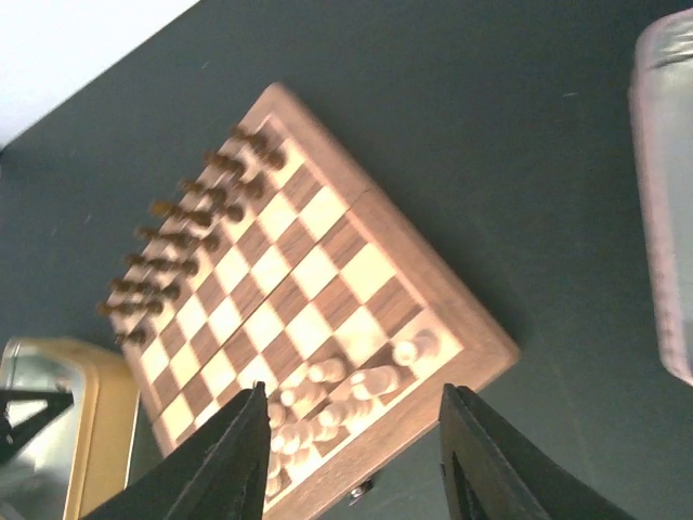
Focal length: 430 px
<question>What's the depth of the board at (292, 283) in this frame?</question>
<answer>31.7 cm</answer>
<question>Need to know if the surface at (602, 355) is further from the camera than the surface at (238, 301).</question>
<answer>no</answer>
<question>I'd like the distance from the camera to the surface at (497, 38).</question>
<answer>28.5 cm</answer>
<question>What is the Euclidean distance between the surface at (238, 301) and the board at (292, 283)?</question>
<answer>5.6 cm</answer>
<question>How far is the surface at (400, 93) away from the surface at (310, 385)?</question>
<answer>22.4 cm</answer>
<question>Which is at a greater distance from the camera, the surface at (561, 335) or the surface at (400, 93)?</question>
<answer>the surface at (400, 93)</answer>
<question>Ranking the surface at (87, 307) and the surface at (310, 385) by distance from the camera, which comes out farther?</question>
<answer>the surface at (87, 307)</answer>
